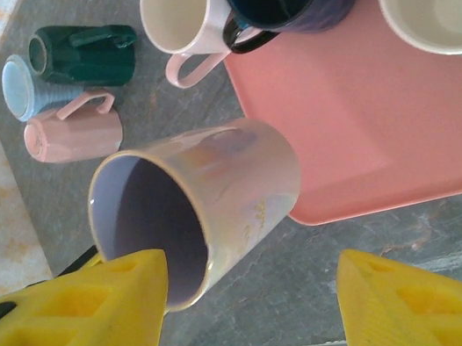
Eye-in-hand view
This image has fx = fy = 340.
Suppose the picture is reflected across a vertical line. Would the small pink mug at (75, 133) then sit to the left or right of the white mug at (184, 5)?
right
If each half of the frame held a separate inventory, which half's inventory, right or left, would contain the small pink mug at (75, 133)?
left
